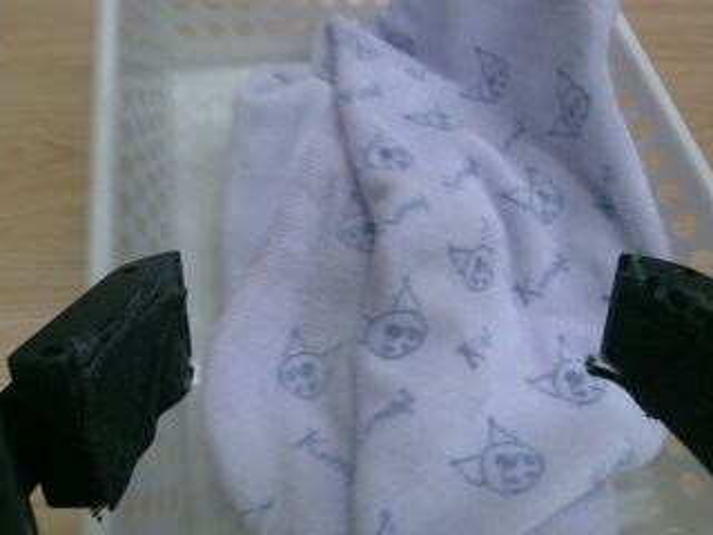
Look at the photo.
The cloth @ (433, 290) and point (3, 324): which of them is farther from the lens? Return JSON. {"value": "point (3, 324)"}
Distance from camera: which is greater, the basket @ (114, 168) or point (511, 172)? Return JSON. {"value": "point (511, 172)"}
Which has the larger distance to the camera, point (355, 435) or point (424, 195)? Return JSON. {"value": "point (424, 195)"}
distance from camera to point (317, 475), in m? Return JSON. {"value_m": 0.15}
